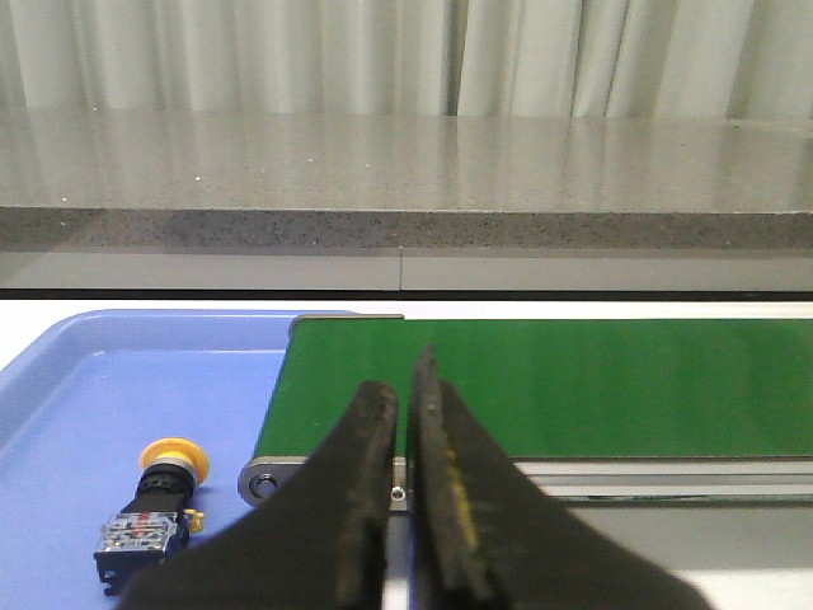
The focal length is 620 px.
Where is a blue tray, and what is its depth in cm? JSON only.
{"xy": [89, 407], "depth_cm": 45.4}
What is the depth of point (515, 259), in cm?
62.2
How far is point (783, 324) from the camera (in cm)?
43.3
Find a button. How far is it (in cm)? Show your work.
Location: (156, 510)
Endpoints: (125, 505), (190, 539)
Size in the image = sqrt((190 - 125)^2 + (539 - 505)^2) = 73 px
True size ≈ 3.8 cm
Depth = focal length * true size / size in the image = 620 * 3.8 / 73 = 32.3 cm
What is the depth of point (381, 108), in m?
1.144
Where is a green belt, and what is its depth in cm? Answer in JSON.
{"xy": [559, 383], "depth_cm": 36.5}
